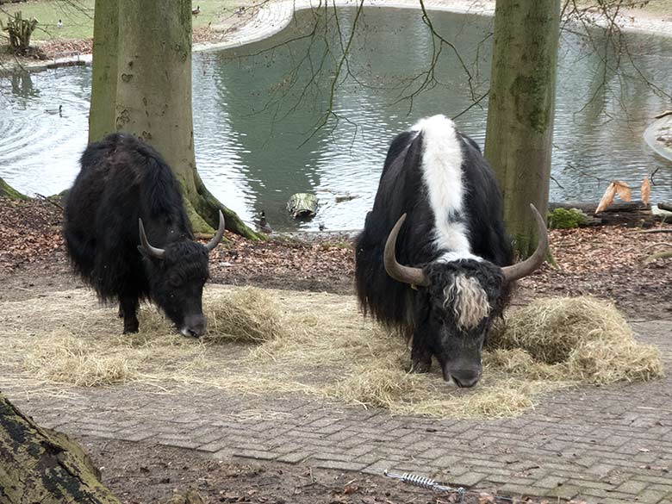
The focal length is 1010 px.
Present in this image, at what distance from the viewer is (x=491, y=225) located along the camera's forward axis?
8125 mm

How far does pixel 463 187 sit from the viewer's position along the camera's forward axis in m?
8.02

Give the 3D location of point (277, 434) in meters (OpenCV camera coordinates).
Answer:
(-0.37, 1.15, 6.38)

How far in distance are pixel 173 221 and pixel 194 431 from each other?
308 centimetres

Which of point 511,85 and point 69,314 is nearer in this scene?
point 69,314

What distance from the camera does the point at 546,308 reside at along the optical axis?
28.1ft

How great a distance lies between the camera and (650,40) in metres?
39.9

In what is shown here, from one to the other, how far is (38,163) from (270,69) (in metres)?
14.0

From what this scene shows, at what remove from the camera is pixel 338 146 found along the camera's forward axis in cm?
2672

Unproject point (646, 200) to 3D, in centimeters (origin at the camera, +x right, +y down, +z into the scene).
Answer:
(508, -85, 1652)

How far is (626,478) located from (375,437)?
1568mm

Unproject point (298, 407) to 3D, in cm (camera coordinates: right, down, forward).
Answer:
(-26, 108, 700)

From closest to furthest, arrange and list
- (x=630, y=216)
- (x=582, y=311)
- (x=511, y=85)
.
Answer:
(x=582, y=311) < (x=511, y=85) < (x=630, y=216)

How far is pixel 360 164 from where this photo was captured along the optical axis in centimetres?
2403

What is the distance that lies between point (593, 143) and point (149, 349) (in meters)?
18.7

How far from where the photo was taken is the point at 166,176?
30.7 ft

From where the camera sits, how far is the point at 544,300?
895cm

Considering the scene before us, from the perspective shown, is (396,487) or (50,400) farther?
(50,400)

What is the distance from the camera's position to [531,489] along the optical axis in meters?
5.36

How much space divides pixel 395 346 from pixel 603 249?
6.42 m

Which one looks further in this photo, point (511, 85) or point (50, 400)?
point (511, 85)

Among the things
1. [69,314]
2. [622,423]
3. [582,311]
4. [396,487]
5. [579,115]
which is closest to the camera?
[396,487]

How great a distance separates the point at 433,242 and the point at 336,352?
1501 mm
